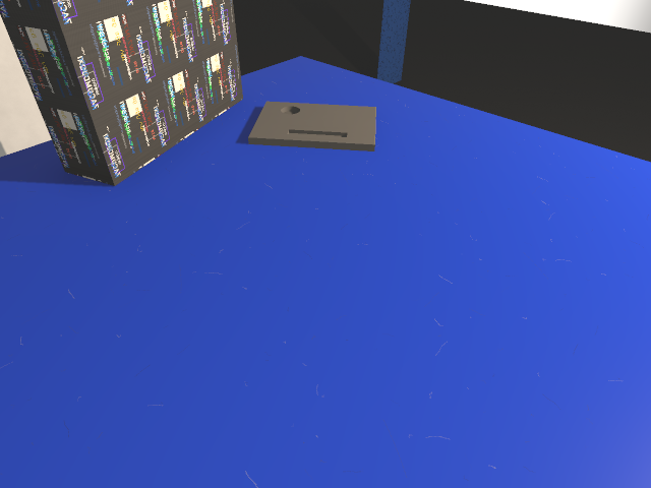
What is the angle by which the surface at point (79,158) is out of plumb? About 0 deg.
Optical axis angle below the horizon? About 40 deg.
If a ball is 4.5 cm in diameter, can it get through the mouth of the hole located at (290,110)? No.
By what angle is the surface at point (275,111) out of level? About 0 deg.
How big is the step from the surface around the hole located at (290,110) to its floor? About 0.6 cm.
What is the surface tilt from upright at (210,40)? About 0 deg.
